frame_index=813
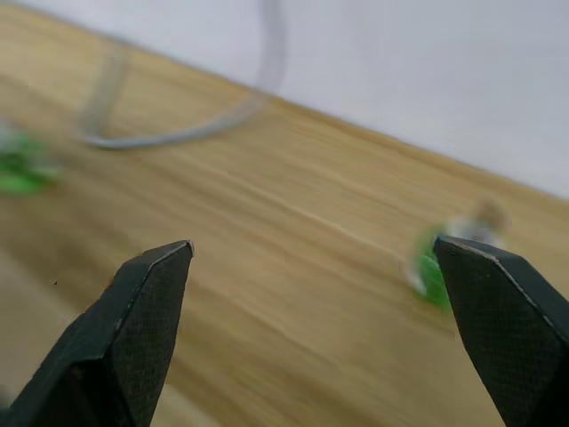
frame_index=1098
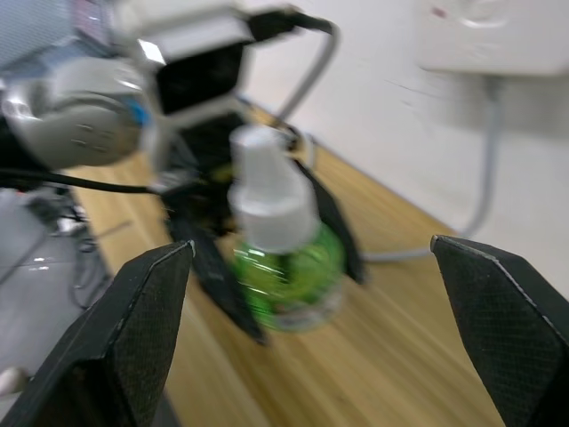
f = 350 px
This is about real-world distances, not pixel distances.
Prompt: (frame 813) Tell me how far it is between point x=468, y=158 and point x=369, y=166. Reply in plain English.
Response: Around 8.9 centimetres, point to point.

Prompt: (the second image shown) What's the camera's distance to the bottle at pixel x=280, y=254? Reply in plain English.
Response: It's about 13.8 centimetres away.

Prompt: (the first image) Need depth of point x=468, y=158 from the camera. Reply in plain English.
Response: Looks like 29.3 centimetres.

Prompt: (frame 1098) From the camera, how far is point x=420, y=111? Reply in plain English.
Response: Roughly 33.3 centimetres from the viewpoint.

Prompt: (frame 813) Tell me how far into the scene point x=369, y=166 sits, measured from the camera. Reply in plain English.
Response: That's 28.0 centimetres.

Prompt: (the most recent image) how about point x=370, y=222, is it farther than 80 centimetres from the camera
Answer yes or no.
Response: No.

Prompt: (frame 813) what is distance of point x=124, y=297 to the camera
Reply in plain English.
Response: About 6.6 centimetres from the camera.

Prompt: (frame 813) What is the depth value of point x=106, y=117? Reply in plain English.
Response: Point x=106, y=117 sits about 33.2 centimetres away.

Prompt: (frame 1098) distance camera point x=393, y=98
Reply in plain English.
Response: Close to 35.4 centimetres.

